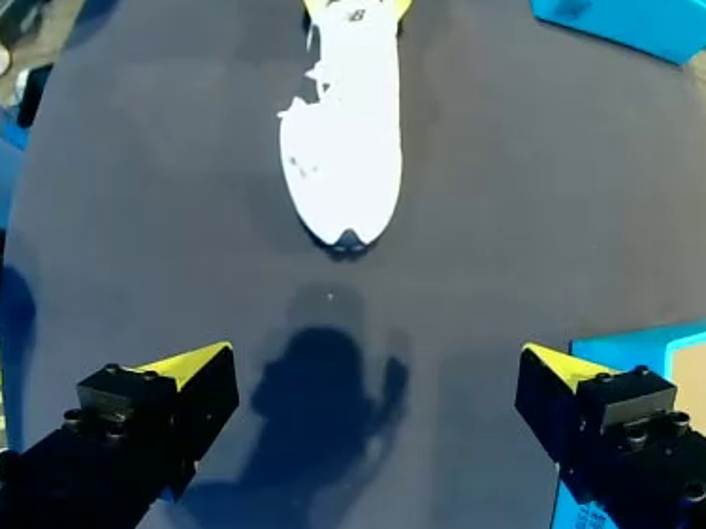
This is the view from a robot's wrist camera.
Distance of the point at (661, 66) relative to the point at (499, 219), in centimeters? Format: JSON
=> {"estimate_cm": 41.5}
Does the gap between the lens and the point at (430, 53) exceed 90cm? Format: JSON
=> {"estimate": false}
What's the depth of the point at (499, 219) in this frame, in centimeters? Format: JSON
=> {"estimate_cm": 37.5}
